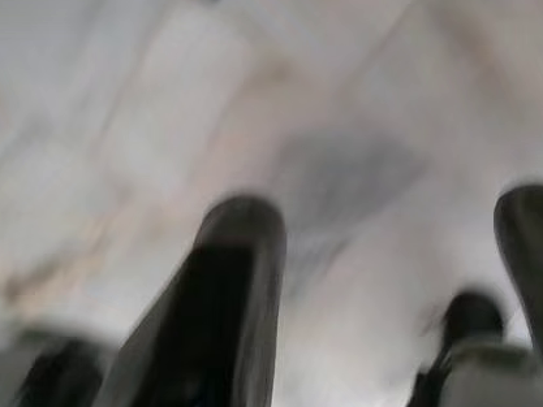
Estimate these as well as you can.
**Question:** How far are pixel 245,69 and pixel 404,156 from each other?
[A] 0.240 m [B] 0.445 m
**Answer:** [A] 0.240 m

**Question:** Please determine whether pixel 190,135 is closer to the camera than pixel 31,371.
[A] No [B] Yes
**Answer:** [A] No

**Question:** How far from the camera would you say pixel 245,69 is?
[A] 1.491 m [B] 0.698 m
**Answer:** [B] 0.698 m

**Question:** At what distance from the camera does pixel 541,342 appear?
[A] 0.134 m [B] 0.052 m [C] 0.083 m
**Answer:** [C] 0.083 m

